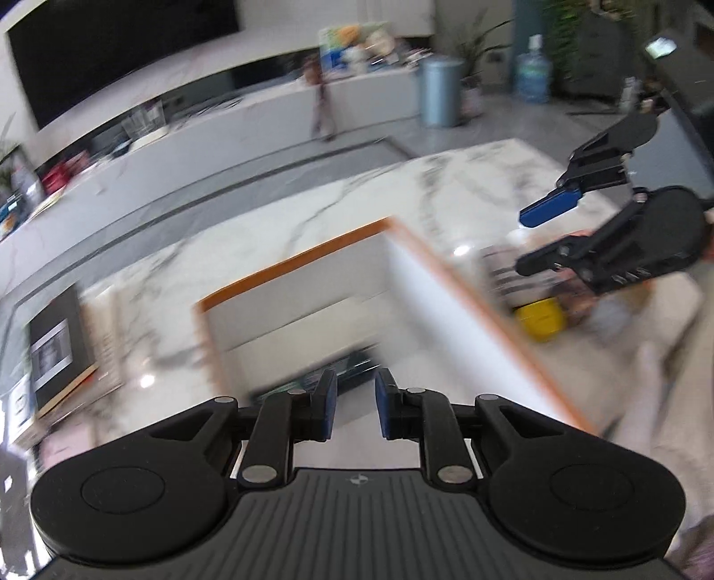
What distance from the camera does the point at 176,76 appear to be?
1.235 m

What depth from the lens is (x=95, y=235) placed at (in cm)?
135.6

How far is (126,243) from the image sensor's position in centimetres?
126.4

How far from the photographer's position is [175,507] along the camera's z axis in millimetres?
45

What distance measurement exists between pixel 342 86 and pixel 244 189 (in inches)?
29.03

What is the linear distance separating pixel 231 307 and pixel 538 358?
340mm

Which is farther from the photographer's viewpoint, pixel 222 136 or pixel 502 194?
pixel 222 136

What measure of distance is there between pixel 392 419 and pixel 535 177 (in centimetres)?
65.7

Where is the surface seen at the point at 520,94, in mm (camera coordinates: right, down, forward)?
(1266, -1583, 2018)

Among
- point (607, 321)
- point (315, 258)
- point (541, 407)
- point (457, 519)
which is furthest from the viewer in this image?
point (607, 321)

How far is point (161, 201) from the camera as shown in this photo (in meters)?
1.433

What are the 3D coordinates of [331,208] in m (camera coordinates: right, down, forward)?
(-0.044, -0.151, 0.551)

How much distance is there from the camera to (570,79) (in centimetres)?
189.4

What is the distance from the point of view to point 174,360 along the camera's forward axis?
386 millimetres

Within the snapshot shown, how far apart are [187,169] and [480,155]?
1398mm

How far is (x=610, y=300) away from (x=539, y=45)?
2.518 meters

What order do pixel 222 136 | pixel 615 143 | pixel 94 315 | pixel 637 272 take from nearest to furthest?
pixel 637 272
pixel 615 143
pixel 94 315
pixel 222 136

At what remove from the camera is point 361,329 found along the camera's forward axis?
0.356 m

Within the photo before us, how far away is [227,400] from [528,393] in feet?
0.709

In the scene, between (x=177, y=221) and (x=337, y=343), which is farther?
(x=177, y=221)

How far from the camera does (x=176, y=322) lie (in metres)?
0.426

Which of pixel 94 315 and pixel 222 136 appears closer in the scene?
pixel 94 315

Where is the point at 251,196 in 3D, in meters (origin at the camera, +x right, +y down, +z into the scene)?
(-0.457, -0.432, 1.339)
